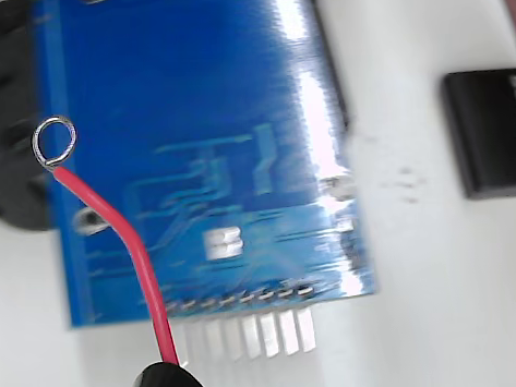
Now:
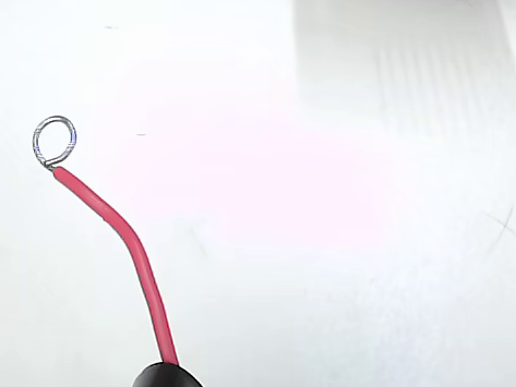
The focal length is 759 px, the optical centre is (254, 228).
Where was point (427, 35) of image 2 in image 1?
[208, 344]
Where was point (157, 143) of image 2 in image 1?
out of view
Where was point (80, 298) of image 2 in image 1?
out of view
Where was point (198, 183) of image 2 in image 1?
out of view
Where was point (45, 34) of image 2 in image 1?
out of view
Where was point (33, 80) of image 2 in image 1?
out of view
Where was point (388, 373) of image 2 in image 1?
out of view
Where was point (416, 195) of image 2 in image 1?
out of view
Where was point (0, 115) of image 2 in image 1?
out of view
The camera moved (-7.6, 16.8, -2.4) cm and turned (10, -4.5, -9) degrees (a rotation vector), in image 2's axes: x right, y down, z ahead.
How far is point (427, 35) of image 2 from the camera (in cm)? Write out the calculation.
Match in image 1: (208, 344)
Lens distortion: too large to triangulate
Estimated depth ≈ 29.1 cm
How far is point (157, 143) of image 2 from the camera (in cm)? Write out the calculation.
Match in image 1: out of view, so can't triangulate
Estimated depth ≈ 27.3 cm
